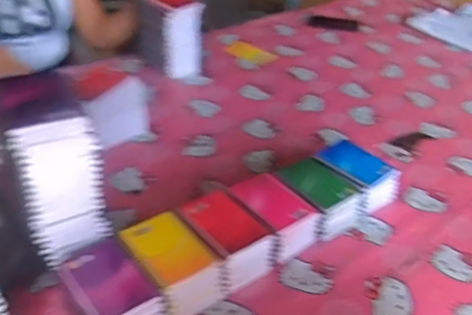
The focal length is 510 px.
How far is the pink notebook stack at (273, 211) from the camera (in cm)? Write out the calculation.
Opposite edges: (255, 176), (305, 248)
Real span ≈ 14.6 cm
Span in pixels = √((305 - 255)² + (248 - 176)²) = 88 px
Distance = focal length · real span / span in pixels = 510 · 14.6 / 88 = 84.6 cm
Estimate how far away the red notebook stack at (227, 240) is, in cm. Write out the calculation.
Opposite edges: (206, 194), (260, 277)
Real span ≈ 15.3 cm
Span in pixels = √((260 - 206)² + (277 - 194)²) = 99 px
Distance = focal length · real span / span in pixels = 510 · 15.3 / 99 = 78.8 cm
